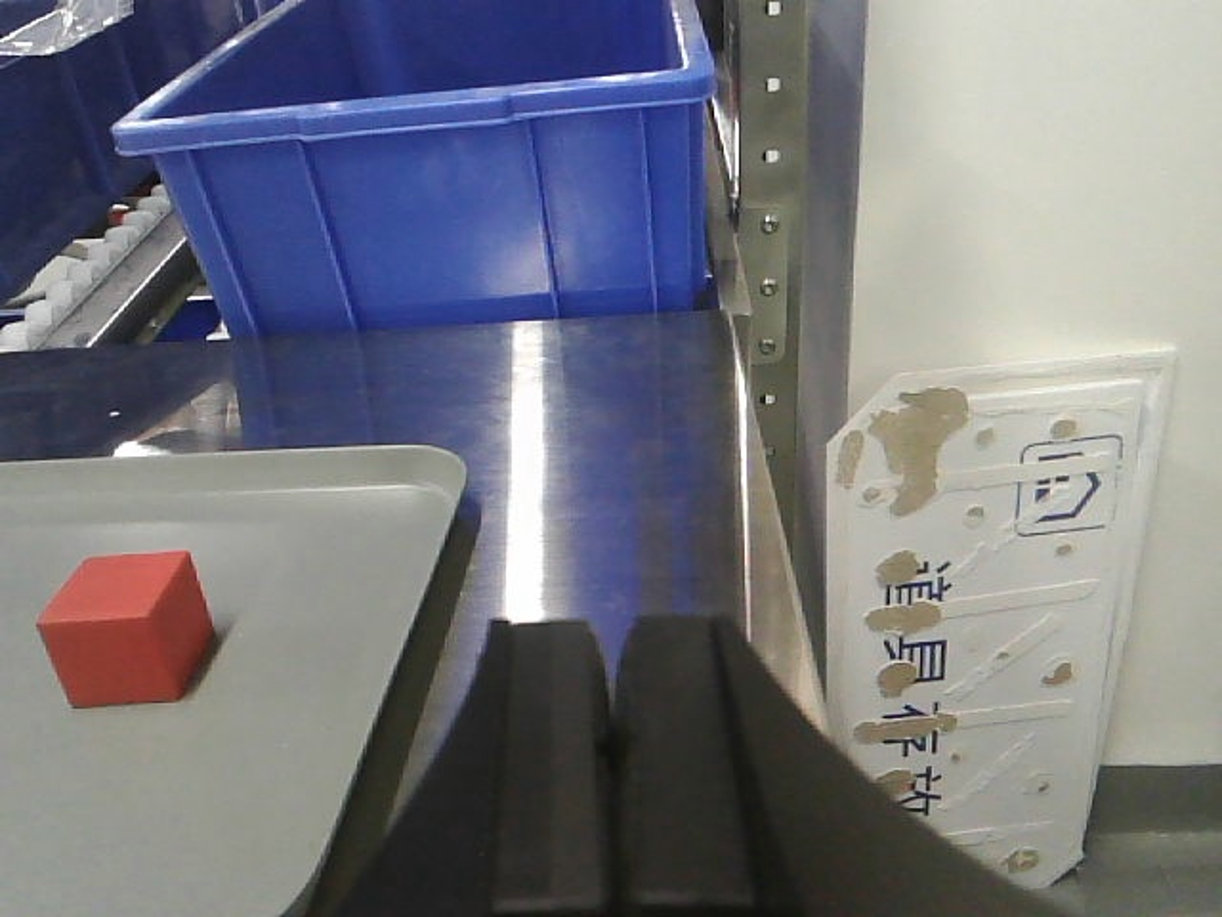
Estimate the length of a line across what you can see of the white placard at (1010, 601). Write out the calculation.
Real span: about 31.3 cm
Opposite edges: (828, 569), (1127, 623)
Span in pixels = sqrt((1127 - 828)^2 + (623 - 569)^2) = 304 px
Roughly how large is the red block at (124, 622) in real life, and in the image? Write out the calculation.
Real span: about 4.9 cm
Opposite edges: (119, 554), (130, 704)
Span in pixels = sqrt((130 - 119)^2 + (704 - 554)^2) = 150 px
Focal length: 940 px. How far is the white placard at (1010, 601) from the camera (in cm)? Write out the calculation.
Depth = focal length * real span / span in pixels = 940 * 31.3 / 304 = 96.8 cm
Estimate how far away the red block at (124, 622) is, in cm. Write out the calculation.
Depth = focal length * real span / span in pixels = 940 * 4.9 / 150 = 30.7 cm
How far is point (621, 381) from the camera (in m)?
0.51
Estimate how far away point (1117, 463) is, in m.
0.88
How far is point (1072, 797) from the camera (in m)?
1.04
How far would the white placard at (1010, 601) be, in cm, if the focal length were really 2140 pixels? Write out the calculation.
Depth = focal length * real span / span in pixels = 2140 * 31.3 / 304 = 220.3 cm
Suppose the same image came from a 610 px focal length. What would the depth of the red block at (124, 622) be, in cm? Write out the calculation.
Depth = focal length * real span / span in pixels = 610 * 4.9 / 150 = 19.9 cm
